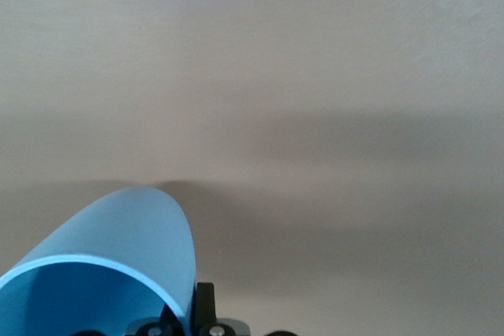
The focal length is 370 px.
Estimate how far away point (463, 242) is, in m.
0.248
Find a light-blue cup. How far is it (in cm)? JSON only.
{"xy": [119, 260], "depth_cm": 11.8}
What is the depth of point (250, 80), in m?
0.223
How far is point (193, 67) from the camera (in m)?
0.222
